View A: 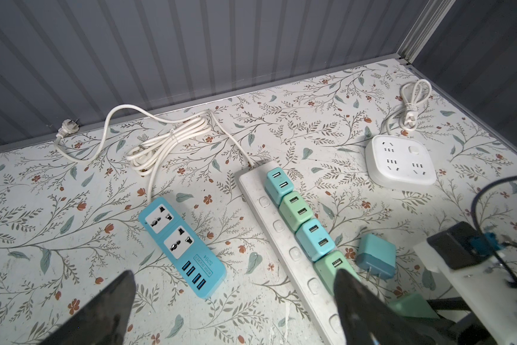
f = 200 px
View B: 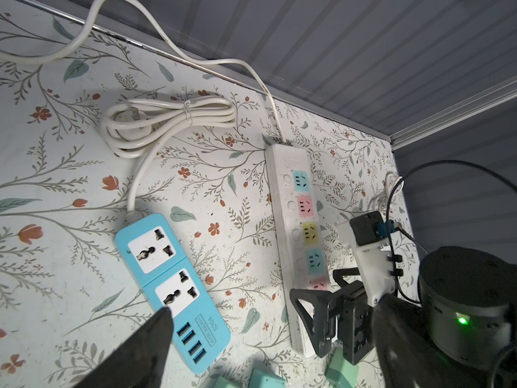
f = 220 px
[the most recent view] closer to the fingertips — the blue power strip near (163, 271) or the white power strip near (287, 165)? blue power strip
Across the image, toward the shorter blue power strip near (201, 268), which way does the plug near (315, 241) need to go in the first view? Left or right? left
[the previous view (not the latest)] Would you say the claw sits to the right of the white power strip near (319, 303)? No
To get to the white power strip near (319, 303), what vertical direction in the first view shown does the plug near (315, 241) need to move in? down
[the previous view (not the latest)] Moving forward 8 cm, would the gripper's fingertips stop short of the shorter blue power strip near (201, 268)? Yes
